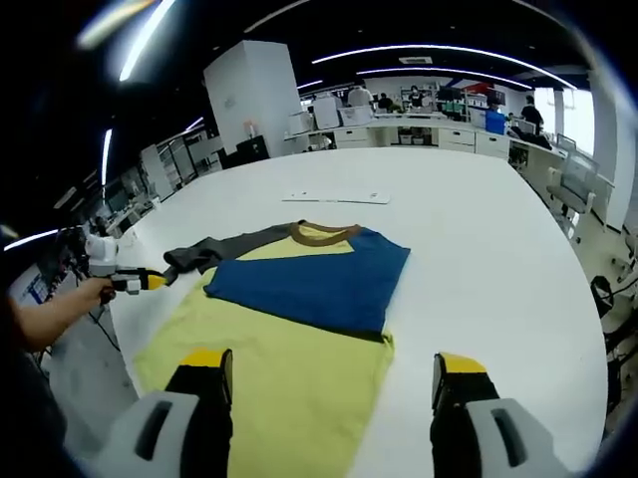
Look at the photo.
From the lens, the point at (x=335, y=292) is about 27 cm away.
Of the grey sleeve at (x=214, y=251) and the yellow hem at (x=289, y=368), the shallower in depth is the yellow hem.
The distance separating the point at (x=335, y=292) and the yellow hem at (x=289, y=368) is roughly 11 cm.
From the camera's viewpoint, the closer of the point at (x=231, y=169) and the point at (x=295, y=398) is the point at (x=295, y=398).
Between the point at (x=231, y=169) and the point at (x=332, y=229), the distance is 131 cm.
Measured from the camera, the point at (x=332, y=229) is 40 cm away.
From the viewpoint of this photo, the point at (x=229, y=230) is 50 cm away.
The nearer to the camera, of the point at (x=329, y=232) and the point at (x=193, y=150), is the point at (x=329, y=232).
